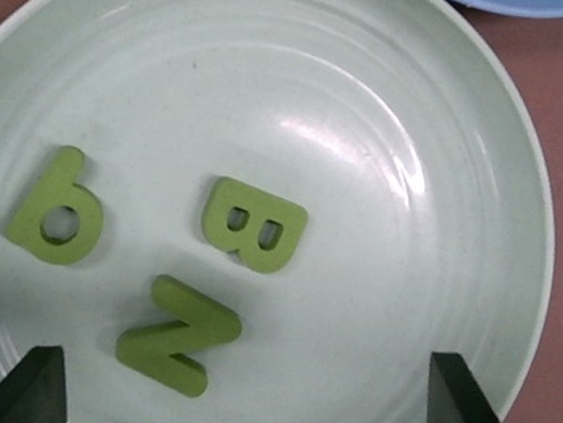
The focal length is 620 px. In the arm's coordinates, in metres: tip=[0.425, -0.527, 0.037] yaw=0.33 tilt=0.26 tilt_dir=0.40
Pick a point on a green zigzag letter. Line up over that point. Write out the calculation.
Green zigzag letter: at (157, 348)
Going straight down, the gripper lands at: (229, 339)
Gap right in the picture ≈ -0.022 m
Gap up in the picture ≈ -0.001 m
Picture right, in the arm's axes = (cos(yaw), sin(yaw)) = (cos(0.33), sin(0.33)) = (0.946, 0.324)
Picture up, in the arm's axes = (-sin(yaw), cos(yaw)) = (-0.324, 0.946)
Move = gap right × picture right + gap up × picture up = -0.022 × (0.946, 0.324) + (-0.001) × (-0.324, 0.946) = (-0.020, -0.008) m
Target = tip + move = (0.425, -0.527) + (-0.020, -0.008) = (0.405, -0.535) m
Length of the move = √((-0.020)² + (-0.008)²) = 0.022 m
Lined up already (within 0.02 m)? 0.022 ≥ 0.02, so no
